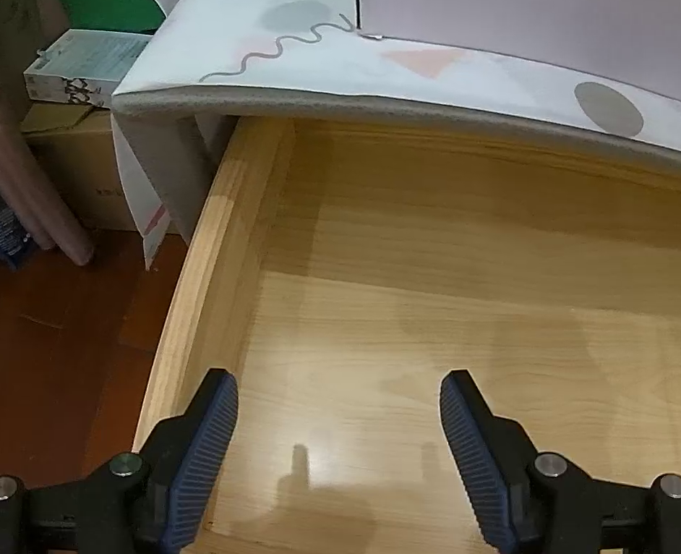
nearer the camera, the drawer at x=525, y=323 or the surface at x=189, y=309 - The surface at x=189, y=309
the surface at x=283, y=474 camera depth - 21.5 centimetres
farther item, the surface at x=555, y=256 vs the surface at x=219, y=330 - The surface at x=555, y=256
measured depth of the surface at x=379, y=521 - 20.3 centimetres
